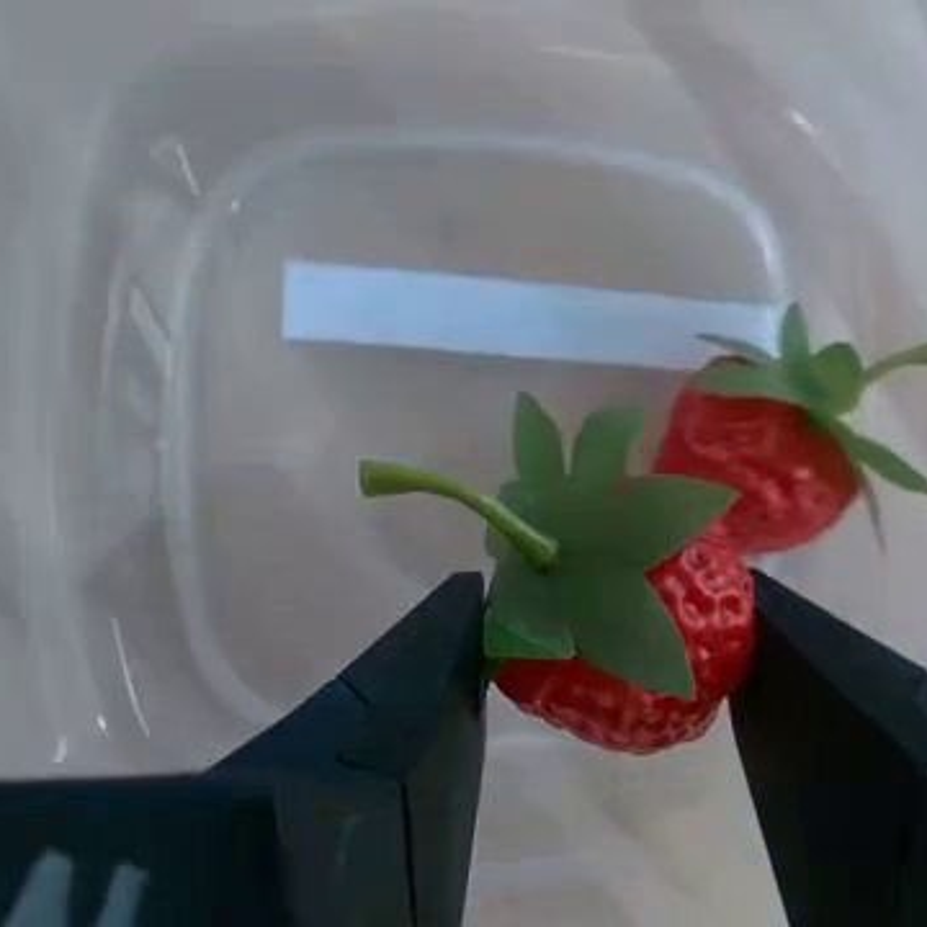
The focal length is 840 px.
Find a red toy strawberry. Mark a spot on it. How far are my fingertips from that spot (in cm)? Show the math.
Where the fingertips would meet: at (616, 612), depth ≈ 10.9 cm
Red toy strawberry: at (619, 601), depth ≈ 8.9 cm
Forward = object depth − fingertip depth = 8.9 − 10.9 = -2.0 cm
Right of the fingertips ≈ -0.2 cm
Down from the fingertips ≈ -0.5 cm
Straight-line distance = √(forward² + right² + down²) = √((-2.0)² + (-0.2)² + (-0.5)²) = 2.1 cm
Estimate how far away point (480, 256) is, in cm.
14.1
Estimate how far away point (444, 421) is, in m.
0.144
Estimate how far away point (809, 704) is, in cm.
7.7
